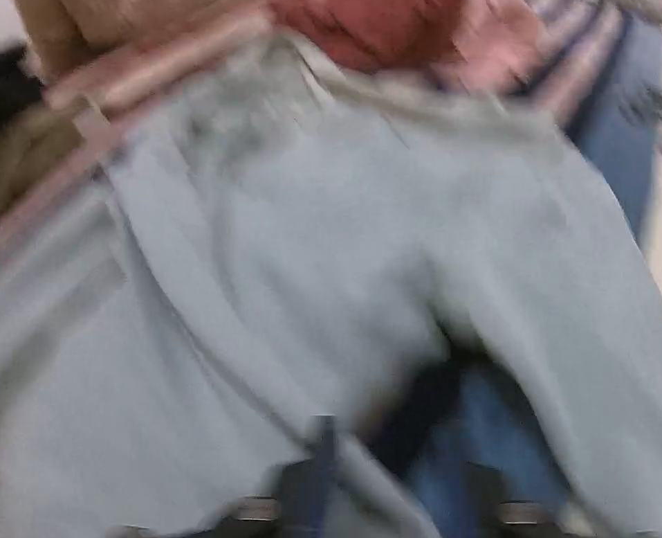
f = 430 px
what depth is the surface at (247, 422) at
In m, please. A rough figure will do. About 0.15 m from the camera.
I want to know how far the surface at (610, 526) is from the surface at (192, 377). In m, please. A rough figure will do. ~0.18 m
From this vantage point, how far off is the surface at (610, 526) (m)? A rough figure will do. 0.12 m or so.
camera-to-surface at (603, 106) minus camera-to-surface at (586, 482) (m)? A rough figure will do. Something like 0.22 m.
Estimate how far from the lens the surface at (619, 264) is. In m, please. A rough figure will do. 0.20 m from the camera.
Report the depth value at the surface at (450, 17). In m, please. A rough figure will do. Roughly 0.37 m.
